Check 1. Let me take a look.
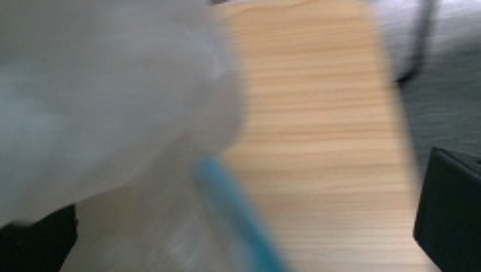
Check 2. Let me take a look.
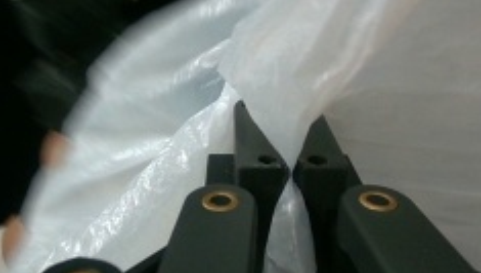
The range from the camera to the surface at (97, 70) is 9.3in.
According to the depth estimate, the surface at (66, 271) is 2.4in from the camera.
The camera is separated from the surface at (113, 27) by 10.0in.
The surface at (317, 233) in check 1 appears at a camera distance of 7.3in.
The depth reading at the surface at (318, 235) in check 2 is 3.4in.
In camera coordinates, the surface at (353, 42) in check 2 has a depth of 4.5in.
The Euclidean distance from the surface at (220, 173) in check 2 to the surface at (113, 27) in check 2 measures 7.5in.
